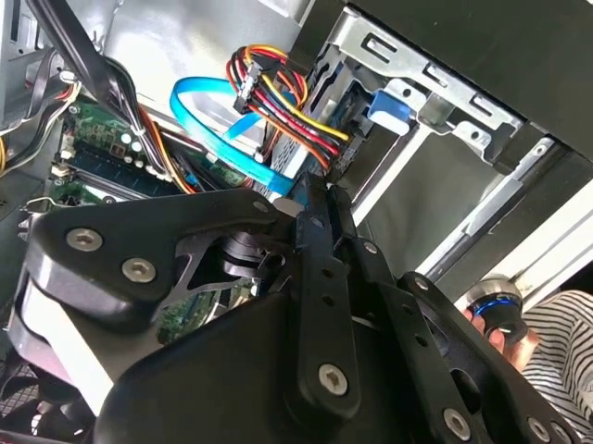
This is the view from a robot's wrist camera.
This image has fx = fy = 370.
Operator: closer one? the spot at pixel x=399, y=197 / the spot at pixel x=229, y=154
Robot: spot at pixel x=229, y=154
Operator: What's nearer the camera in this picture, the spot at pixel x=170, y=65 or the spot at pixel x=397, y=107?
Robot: spot at pixel x=397, y=107
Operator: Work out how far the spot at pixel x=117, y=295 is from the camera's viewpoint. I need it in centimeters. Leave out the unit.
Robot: 6.5
